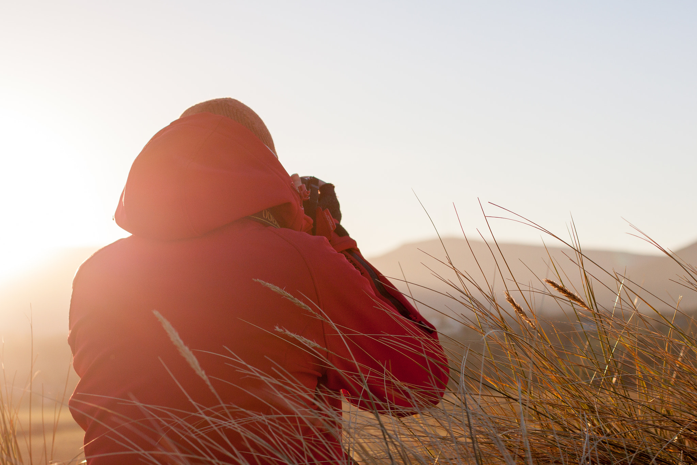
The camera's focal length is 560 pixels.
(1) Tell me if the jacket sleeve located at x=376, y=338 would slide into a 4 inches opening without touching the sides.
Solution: No
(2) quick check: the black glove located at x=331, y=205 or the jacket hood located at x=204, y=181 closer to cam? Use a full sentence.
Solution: Comparing the black glove located at x=331, y=205 with the jacket hood located at x=204, y=181, the nearer to the camera is the jacket hood.
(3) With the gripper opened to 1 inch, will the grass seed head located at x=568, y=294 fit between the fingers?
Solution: Yes
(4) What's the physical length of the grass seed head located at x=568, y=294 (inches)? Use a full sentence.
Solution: The estimated length of the grass seed head located at x=568, y=294 is 4 inches.
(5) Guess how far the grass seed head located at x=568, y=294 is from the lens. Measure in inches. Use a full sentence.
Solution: The distance from the camera to the grass seed head located at x=568, y=294 comes out to 36 inches.
